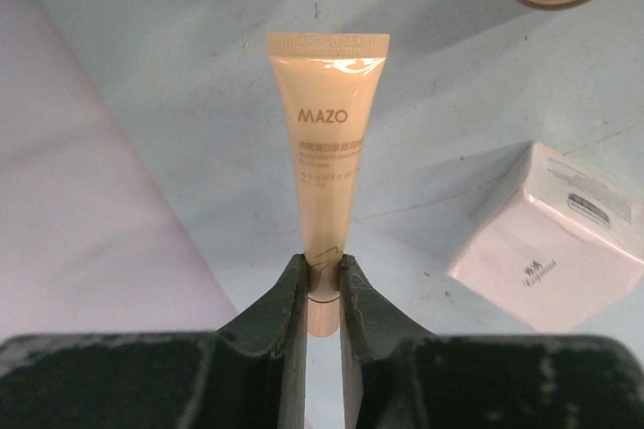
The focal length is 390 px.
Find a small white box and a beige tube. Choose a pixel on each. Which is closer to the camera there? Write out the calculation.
Small white box: pixel (560, 252), depth ~ 14.7 cm
Beige tube: pixel (326, 64), depth ~ 8.3 cm
Depths: 8.3 < 14.7
Closer: beige tube
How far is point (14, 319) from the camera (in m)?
0.28
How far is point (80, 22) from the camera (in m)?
0.30
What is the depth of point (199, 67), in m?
0.26
